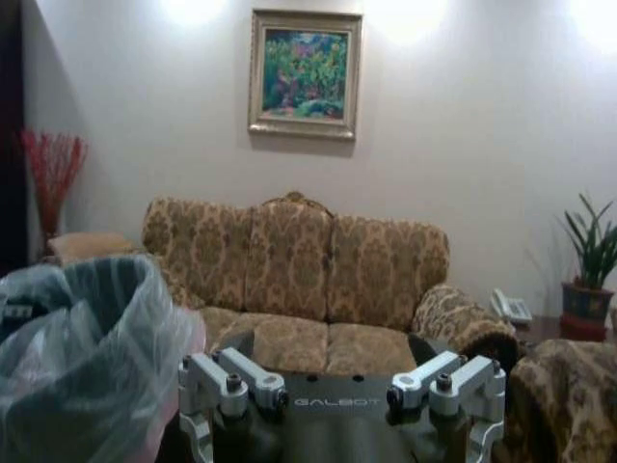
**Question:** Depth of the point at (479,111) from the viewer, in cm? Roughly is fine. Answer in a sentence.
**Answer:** In camera coordinates, the point at (479,111) has a depth of 222 cm.

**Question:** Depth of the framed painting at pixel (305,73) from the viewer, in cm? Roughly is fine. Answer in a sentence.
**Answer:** In camera coordinates, the framed painting at pixel (305,73) has a depth of 230 cm.

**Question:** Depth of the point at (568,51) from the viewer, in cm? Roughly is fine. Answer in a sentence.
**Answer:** In camera coordinates, the point at (568,51) has a depth of 214 cm.

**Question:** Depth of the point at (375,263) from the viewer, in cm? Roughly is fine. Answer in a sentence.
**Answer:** In camera coordinates, the point at (375,263) has a depth of 200 cm.

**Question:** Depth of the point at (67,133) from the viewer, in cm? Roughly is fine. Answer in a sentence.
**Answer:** In camera coordinates, the point at (67,133) has a depth of 251 cm.

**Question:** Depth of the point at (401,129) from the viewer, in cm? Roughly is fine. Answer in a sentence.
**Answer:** In camera coordinates, the point at (401,129) has a depth of 228 cm.

